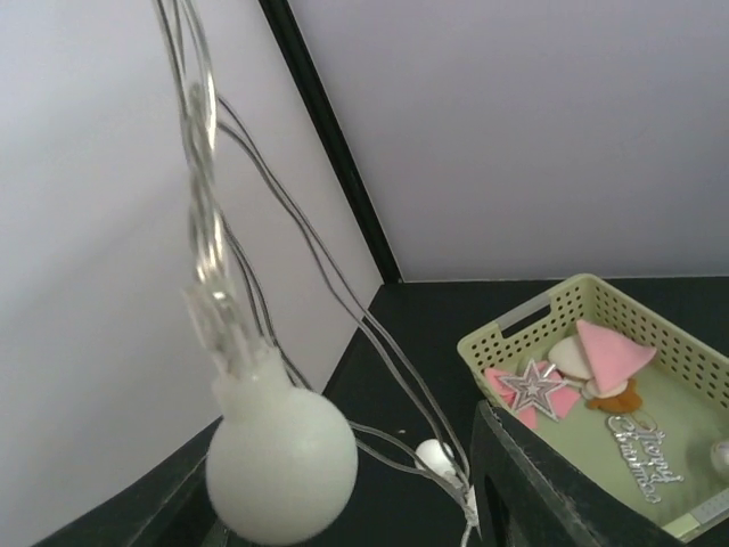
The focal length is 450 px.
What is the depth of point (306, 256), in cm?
72.3
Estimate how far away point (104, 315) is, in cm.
44.4
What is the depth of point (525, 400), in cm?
56.3
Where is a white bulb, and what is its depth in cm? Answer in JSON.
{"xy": [281, 456], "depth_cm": 6.5}
